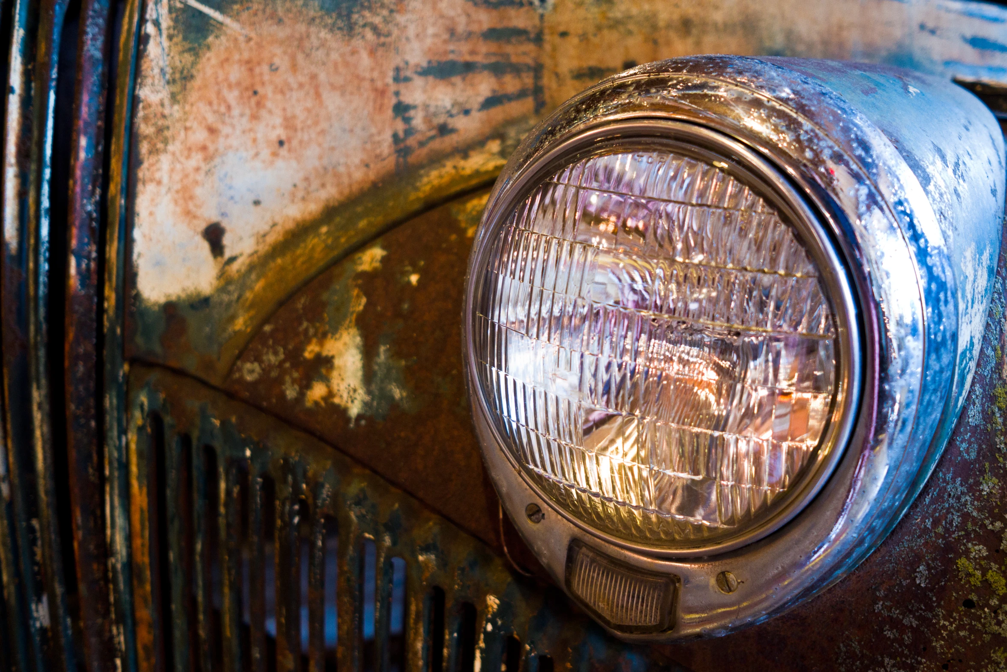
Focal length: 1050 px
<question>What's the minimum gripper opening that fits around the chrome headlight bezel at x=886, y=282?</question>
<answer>around 8.2 in</answer>
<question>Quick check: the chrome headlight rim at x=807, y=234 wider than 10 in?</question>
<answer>no</answer>
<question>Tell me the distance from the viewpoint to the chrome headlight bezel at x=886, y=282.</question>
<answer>around 15.7 in</answer>
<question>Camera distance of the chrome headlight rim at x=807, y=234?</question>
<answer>around 15.9 in</answer>
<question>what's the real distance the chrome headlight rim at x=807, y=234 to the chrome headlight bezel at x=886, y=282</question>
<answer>around 1.4 in</answer>
